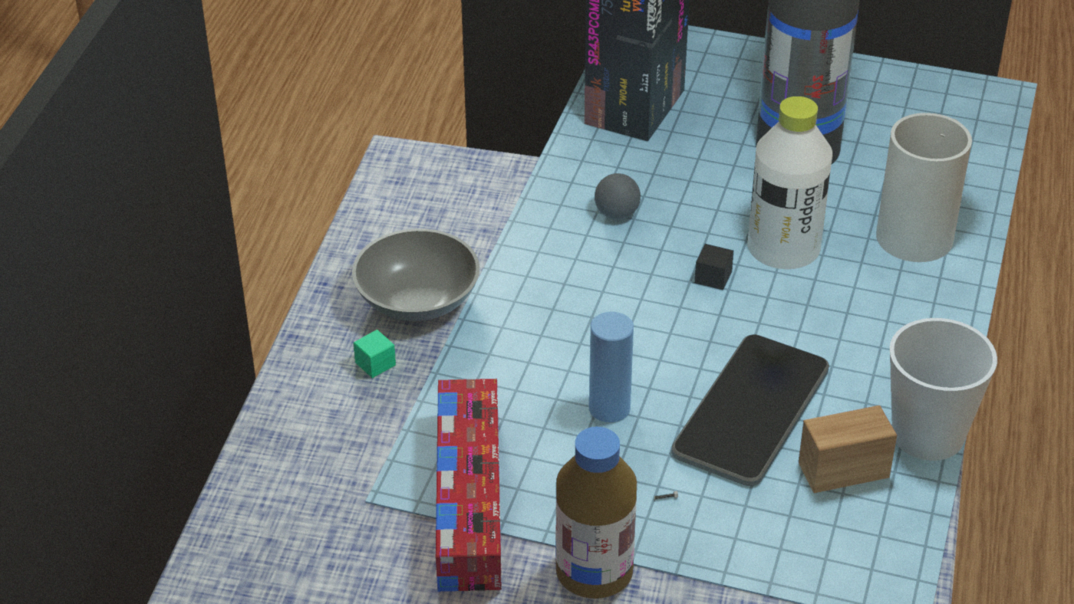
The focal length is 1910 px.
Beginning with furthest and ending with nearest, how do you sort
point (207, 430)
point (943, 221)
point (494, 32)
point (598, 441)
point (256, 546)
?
point (494, 32) → point (207, 430) → point (943, 221) → point (256, 546) → point (598, 441)

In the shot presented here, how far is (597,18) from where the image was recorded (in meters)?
1.664

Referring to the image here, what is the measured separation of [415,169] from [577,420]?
345mm

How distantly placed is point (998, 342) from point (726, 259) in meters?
1.387

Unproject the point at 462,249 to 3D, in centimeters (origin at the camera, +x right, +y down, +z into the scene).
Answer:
(-6.2, -4.3, 157.5)

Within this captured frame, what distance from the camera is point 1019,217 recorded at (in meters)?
3.062

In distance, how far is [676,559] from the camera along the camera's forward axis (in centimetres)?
136.0

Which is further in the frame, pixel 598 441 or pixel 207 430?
pixel 207 430

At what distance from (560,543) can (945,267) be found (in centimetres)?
47.0

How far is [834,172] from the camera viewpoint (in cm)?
169.2

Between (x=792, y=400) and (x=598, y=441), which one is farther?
(x=792, y=400)

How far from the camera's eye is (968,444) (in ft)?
8.818

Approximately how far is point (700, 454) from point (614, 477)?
16.8 centimetres

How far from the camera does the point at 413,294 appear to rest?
1567mm

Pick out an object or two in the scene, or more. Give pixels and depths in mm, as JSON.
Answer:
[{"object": "bottle", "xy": [595, 517], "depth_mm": 1277}, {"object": "ball", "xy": [617, 196], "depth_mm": 1617}]

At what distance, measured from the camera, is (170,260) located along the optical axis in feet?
5.629

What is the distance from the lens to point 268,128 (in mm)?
3249

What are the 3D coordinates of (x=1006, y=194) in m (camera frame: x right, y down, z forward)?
(0.410, -0.094, 1.668)
